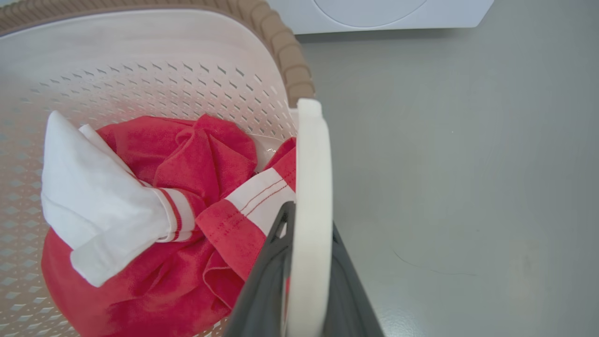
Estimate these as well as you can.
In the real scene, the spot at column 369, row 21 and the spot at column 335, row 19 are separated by 1.3 in, point to point.
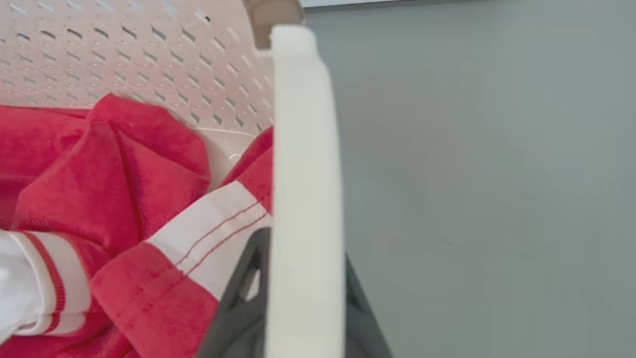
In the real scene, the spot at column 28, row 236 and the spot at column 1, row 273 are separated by 0.6 in, point to point.
